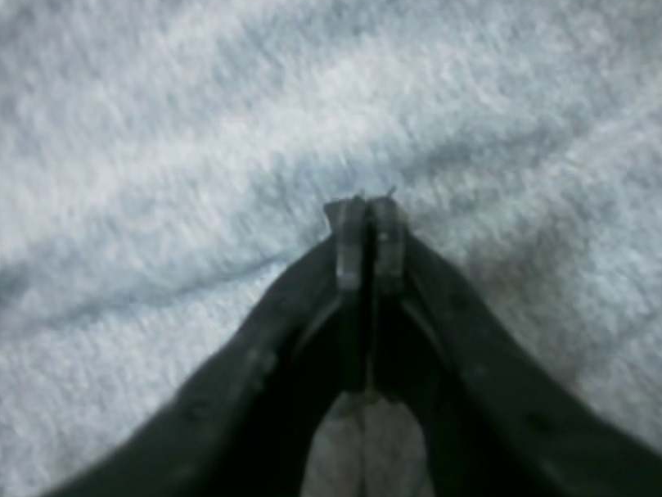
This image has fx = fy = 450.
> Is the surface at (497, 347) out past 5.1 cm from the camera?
yes
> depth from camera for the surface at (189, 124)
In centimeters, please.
approx. 12.3 cm
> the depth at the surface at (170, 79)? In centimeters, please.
approx. 12.4 cm
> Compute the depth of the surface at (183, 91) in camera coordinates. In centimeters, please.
approx. 12.4 cm
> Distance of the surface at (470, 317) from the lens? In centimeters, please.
approx. 7.7 cm
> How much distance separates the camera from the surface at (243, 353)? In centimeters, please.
approx. 7.4 cm
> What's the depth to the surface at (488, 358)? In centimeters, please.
approx. 6.8 cm
